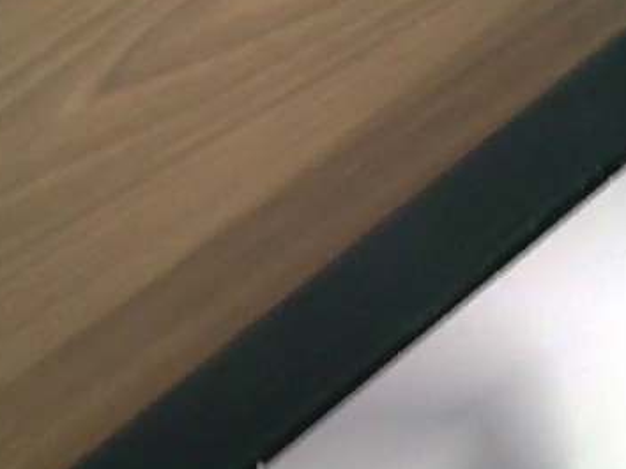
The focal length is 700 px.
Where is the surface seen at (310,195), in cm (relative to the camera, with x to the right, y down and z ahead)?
(-0.1, -0.8, 14.9)

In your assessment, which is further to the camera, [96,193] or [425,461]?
[96,193]

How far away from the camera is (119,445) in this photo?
4.27 inches

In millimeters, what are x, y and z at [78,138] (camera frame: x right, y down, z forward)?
(-51, -21, 152)

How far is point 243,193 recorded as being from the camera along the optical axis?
0.15m

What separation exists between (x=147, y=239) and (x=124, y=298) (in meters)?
0.01

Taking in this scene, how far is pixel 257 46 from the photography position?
160 mm

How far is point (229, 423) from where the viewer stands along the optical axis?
0.11m

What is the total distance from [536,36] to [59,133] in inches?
4.34

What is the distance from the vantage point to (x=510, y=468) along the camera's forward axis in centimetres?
11.1

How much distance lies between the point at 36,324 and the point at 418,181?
8.5 cm

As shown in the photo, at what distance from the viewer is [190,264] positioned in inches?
5.65

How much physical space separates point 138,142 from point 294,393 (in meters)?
0.07

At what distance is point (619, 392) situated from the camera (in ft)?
0.38

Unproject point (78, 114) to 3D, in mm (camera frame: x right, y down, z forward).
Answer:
(-52, -26, 154)

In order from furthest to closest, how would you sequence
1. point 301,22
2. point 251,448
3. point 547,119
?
point 301,22, point 547,119, point 251,448

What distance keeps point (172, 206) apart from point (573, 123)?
81mm

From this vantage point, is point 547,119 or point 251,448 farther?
point 547,119

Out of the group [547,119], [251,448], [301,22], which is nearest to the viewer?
[251,448]

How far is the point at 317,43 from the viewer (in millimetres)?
161

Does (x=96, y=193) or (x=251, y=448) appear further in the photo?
(x=96, y=193)

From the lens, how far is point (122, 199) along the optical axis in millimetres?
148

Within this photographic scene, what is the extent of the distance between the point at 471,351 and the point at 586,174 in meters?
0.04
